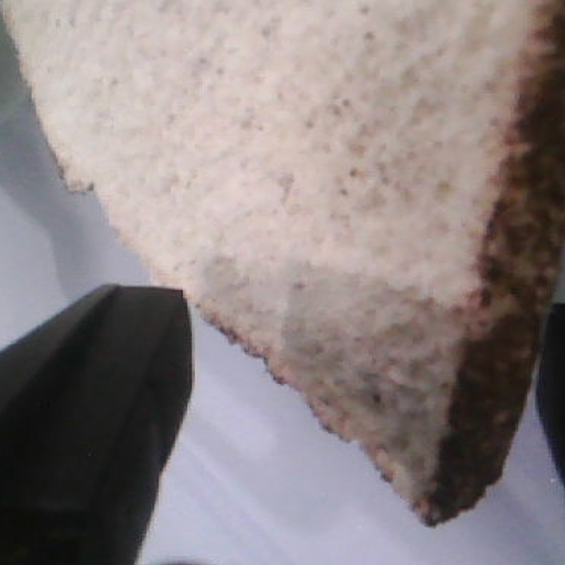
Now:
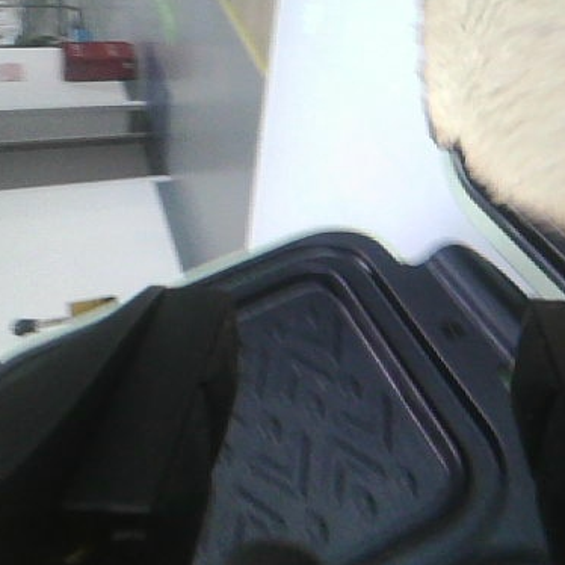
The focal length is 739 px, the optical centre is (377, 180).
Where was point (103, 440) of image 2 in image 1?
on the gripper
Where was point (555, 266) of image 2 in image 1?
out of view
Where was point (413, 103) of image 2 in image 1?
out of view
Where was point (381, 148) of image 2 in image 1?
out of view
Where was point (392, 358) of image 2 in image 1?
out of view
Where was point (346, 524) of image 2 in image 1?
out of view
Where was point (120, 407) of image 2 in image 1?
on the gripper
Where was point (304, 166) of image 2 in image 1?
out of view
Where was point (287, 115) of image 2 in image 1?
out of view
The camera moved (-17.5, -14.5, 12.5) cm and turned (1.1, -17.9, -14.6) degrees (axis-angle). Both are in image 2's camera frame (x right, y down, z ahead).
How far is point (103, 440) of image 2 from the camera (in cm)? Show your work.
Same point in image 1: it moves with the camera, so can't triangulate
Depth ≈ 8.1 cm
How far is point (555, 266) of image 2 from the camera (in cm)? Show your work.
Same point in image 1: out of view, so can't triangulate
Depth ≈ 21.9 cm
